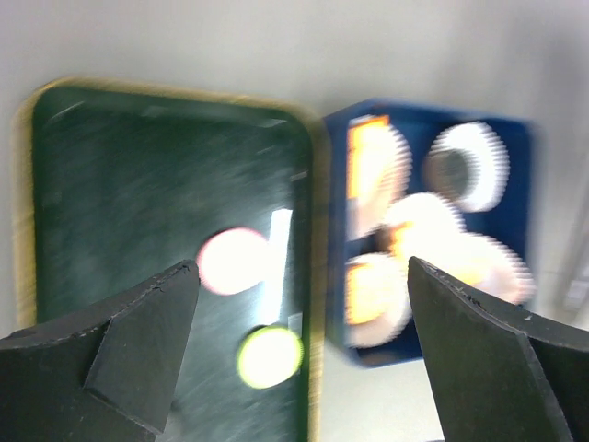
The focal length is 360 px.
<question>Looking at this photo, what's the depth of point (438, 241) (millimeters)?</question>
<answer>around 312 mm</answer>
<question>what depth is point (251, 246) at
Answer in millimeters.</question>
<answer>around 261 mm</answer>
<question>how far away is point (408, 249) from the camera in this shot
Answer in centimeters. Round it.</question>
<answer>around 30 cm</answer>
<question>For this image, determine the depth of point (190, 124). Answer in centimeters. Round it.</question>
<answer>around 24 cm</answer>
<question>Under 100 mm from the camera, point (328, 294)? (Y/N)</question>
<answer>N</answer>
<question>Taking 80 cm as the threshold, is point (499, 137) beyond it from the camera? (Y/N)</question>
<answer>N</answer>
